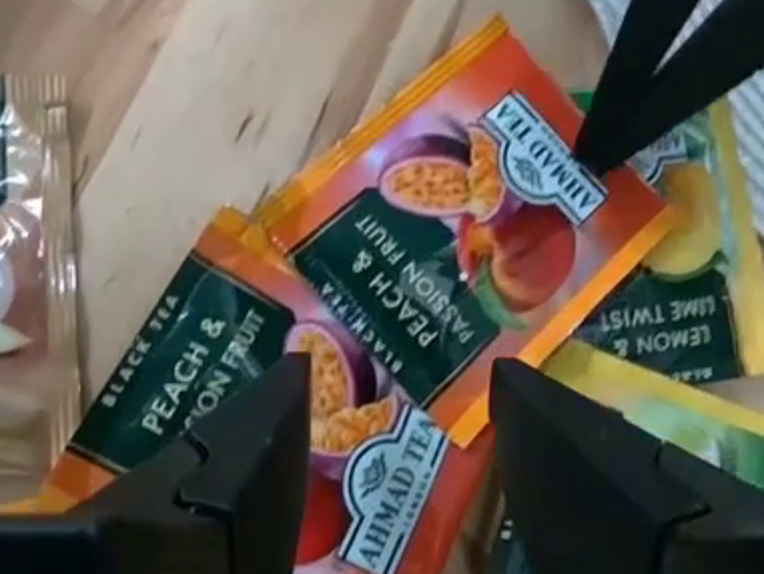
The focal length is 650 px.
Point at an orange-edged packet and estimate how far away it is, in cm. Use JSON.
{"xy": [460, 239], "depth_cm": 14.3}
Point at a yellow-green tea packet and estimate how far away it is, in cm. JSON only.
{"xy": [686, 322], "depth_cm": 15.6}
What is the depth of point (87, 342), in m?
0.125
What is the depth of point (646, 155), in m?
0.158
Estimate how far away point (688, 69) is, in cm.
12.0
